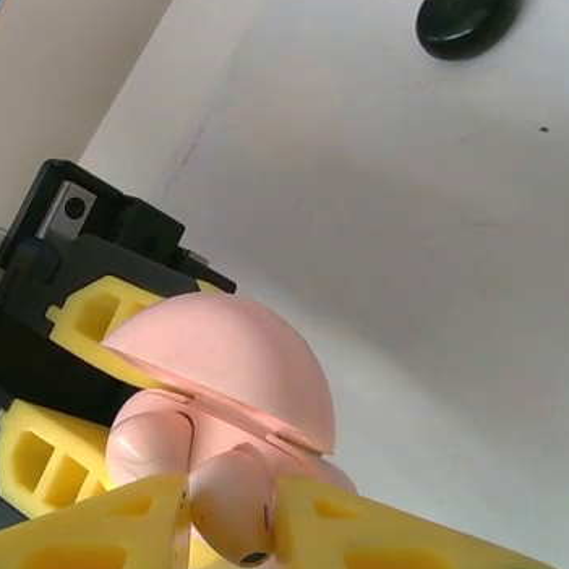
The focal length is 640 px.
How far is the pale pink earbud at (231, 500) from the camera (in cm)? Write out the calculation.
Physical span ≈ 1.6 cm
Edge pixels: (231, 451), (231, 561)
Span in pixels = 561 - 451 = 110 px
Distance from the camera = focal length × physical span / span in pixels = 640 × 1.6 / 110 = 9.3 cm
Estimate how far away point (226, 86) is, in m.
0.479
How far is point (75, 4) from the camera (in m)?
0.651
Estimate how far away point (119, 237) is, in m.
0.183
